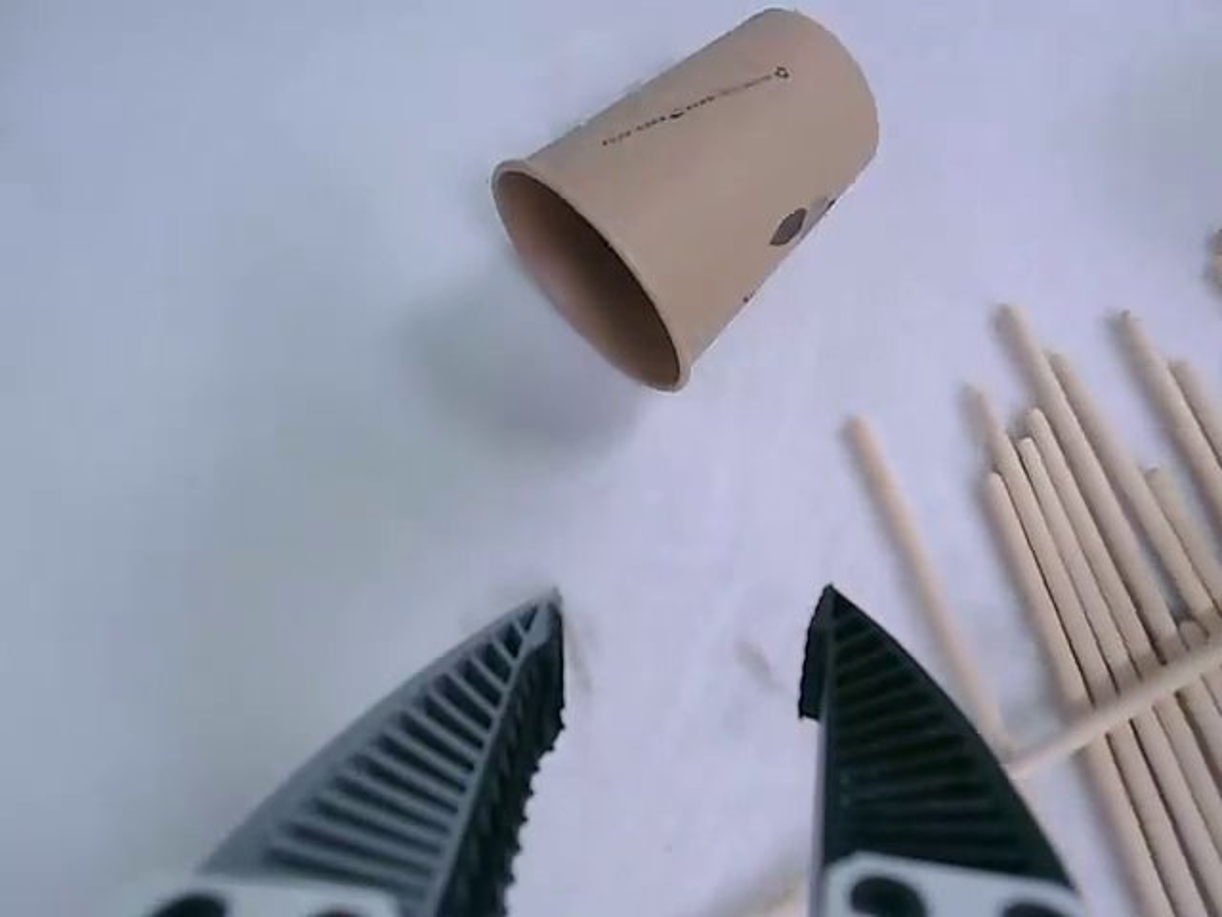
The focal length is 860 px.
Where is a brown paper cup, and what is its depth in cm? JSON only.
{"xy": [652, 220], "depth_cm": 20.2}
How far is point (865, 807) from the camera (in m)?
0.087
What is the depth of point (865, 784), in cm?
8.9
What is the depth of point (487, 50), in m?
0.304
